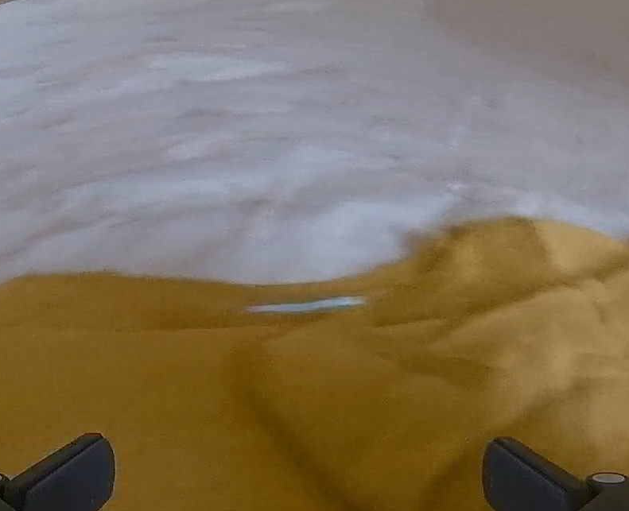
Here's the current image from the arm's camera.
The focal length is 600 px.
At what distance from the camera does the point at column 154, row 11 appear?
73.4 cm
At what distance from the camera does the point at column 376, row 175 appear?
39.0 cm
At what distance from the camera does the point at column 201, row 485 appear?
19.6 cm
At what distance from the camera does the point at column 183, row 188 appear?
36.0 cm
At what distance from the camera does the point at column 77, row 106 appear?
46.5 cm
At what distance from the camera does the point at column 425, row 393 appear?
23.7 cm
